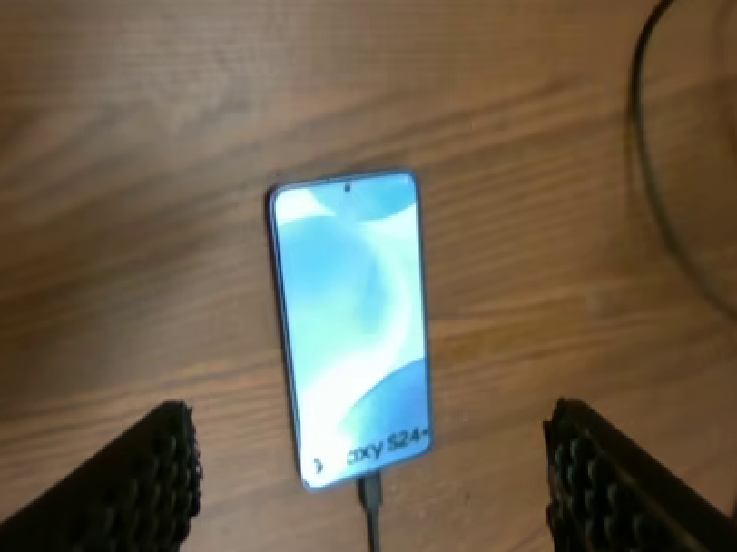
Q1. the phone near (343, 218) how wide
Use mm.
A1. About 74mm.

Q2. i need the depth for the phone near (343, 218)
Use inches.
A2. 11.0in, roughly.

